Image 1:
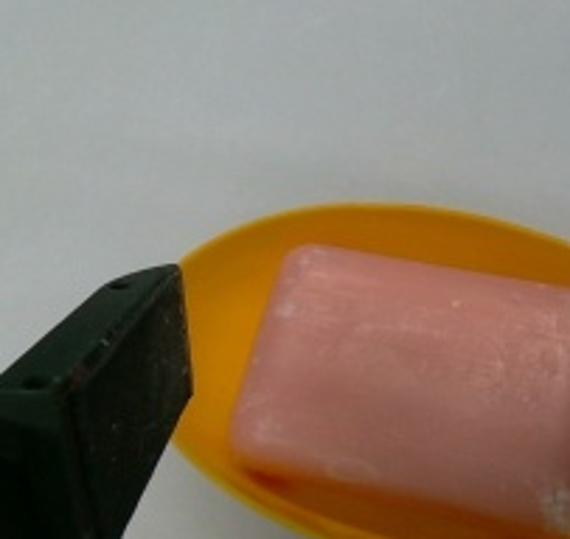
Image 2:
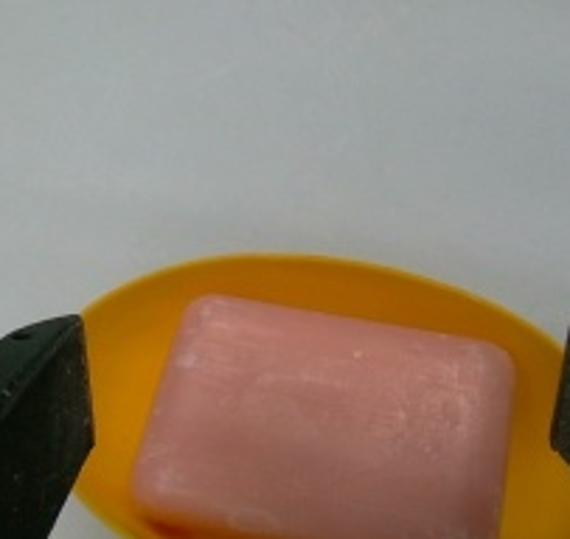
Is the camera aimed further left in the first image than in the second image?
yes
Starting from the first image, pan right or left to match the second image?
right
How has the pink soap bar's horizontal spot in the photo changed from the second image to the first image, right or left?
right
